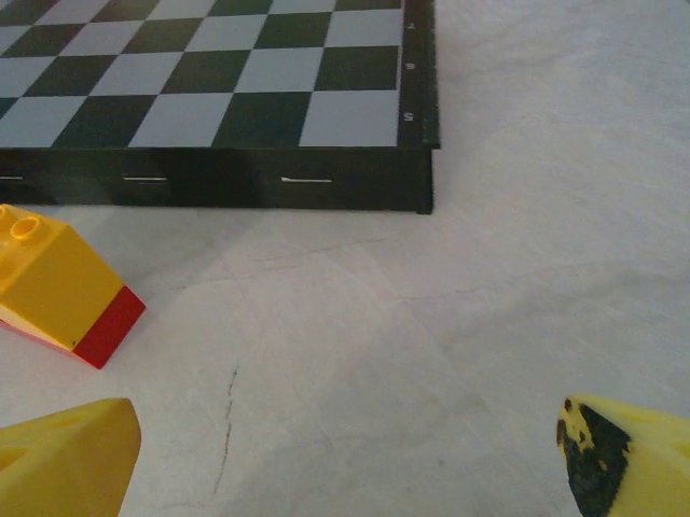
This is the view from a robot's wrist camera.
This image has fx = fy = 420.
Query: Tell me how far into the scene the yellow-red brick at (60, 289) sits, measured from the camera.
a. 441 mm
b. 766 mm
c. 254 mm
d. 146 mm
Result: d
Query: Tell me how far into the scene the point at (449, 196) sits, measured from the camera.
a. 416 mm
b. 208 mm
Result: b
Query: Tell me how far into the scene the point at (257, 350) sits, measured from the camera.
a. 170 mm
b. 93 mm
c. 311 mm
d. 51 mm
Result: a
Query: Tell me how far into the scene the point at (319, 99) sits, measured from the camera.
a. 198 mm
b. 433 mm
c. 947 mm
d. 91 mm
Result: a
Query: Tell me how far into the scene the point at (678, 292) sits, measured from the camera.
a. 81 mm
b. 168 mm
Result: b
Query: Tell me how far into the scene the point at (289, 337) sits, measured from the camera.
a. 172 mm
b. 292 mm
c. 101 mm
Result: a
